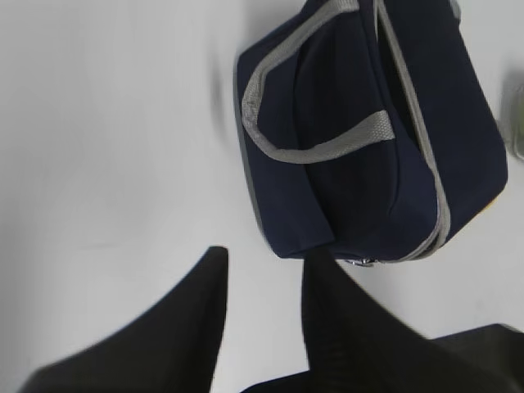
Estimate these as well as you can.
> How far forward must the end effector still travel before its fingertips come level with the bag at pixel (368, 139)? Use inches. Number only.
7.0
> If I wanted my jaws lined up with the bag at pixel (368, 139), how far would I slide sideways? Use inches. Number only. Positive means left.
-2.8
